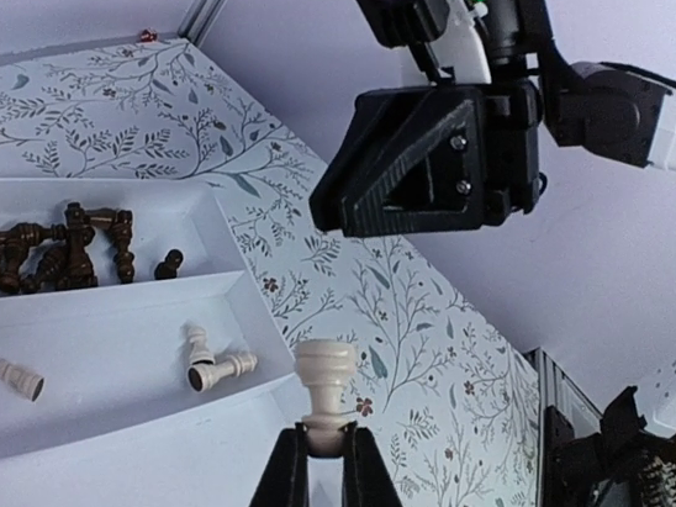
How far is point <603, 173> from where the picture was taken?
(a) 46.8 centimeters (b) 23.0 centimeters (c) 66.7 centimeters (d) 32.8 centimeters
a
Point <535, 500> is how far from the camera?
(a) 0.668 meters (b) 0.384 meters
b
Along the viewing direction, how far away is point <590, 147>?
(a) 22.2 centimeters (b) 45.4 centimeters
a
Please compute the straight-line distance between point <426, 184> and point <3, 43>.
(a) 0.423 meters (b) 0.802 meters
a
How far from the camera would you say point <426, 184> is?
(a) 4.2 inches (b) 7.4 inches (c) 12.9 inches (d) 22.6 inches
b
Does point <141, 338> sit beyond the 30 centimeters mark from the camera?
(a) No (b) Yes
a
